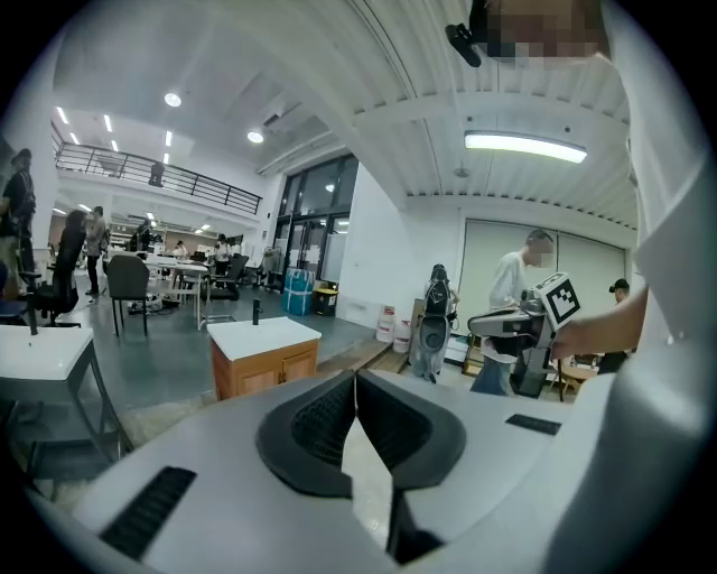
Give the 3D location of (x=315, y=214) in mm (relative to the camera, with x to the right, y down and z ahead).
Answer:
(-1192, -2112, 4603)

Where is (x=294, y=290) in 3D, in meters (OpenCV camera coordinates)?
(-1.218, 0.068, 3.182)

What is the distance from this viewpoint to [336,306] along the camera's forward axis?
3.663m

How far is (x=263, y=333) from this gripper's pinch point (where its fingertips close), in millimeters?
1036

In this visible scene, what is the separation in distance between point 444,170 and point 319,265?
3541 mm

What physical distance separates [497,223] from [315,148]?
5.450 meters

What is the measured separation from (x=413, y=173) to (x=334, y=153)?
3.580 m

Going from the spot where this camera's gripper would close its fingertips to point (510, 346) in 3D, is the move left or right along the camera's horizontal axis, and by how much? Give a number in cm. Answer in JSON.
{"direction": "right", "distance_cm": 26.9}

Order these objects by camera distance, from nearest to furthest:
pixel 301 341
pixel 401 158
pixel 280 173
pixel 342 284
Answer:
pixel 301 341, pixel 401 158, pixel 342 284, pixel 280 173

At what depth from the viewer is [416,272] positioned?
2.941m

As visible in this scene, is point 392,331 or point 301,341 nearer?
point 301,341

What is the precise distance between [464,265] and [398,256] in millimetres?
1207

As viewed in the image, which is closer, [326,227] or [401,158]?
[401,158]

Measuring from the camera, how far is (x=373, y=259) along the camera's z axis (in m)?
3.371

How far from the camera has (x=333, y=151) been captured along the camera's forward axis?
4334 mm

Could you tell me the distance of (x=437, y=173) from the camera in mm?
2093

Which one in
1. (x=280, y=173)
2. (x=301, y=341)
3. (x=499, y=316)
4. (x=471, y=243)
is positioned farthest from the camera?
(x=280, y=173)

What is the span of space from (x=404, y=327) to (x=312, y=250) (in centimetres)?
342.0

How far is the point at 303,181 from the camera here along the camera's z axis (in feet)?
17.252

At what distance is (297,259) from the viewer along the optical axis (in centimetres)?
498.4

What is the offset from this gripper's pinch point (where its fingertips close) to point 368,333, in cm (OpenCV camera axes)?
(19.8, 77.7, 286.5)

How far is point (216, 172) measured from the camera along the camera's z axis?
13.529ft

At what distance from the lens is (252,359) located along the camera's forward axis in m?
0.698

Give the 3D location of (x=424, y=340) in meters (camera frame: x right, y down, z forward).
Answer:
(0.900, 0.706, 2.114)

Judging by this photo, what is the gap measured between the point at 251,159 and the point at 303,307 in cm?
635.8

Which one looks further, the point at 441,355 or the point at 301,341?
the point at 441,355

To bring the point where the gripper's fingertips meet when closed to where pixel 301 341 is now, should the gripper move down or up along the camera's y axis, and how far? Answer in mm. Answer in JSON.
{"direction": "down", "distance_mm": 273}
